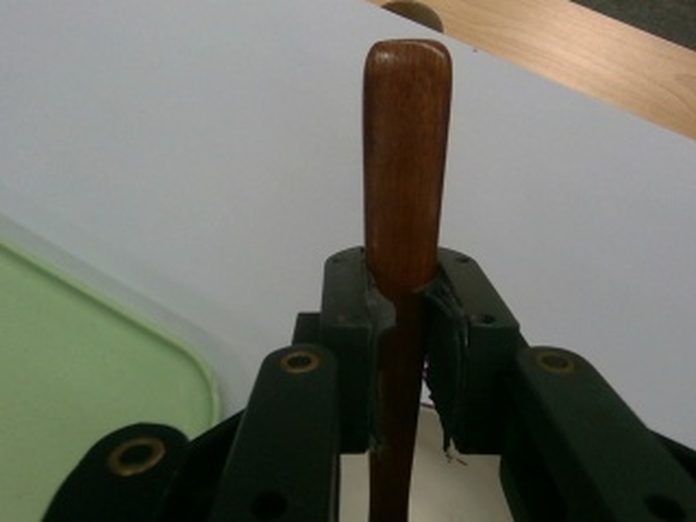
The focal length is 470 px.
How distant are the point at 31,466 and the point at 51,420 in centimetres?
1.8

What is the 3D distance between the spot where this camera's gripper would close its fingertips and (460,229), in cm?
14.5

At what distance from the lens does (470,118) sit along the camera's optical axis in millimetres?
274

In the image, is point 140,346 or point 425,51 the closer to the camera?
point 425,51

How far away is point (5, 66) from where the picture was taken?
27.4cm

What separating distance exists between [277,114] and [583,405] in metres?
0.243

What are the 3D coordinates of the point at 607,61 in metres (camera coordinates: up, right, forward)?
(0.138, 0.180, 0.322)

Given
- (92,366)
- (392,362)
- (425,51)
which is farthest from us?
(92,366)

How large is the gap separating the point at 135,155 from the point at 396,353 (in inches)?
8.60

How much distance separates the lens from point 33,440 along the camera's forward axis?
0.655ft

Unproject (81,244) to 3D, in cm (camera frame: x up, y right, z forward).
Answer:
(0.8, -13.2, 23.6)

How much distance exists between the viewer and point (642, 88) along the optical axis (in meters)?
0.315

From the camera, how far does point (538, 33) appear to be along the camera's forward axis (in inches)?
12.94

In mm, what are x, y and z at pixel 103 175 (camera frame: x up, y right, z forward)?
(45, -129, 250)

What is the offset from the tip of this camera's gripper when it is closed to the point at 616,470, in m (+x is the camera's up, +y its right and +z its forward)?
(-0.016, 0.018, -0.062)

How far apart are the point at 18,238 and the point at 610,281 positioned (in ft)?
0.982

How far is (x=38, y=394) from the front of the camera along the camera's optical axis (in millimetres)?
206

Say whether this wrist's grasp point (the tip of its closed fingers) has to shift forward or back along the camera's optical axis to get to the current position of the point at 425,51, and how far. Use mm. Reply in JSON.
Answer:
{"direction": "back", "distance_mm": 40}

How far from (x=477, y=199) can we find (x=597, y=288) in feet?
0.250

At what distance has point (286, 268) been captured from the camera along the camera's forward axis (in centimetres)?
23.6

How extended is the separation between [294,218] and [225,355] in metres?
0.077

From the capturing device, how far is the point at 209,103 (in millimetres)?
271

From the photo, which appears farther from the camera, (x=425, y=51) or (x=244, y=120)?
(x=244, y=120)

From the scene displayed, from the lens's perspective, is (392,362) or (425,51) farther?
(392,362)

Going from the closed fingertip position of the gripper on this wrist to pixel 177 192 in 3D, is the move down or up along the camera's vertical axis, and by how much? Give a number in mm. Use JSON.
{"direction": "up", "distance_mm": 42}

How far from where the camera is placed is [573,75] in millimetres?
317

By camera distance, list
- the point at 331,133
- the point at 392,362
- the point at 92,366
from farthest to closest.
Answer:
1. the point at 331,133
2. the point at 92,366
3. the point at 392,362
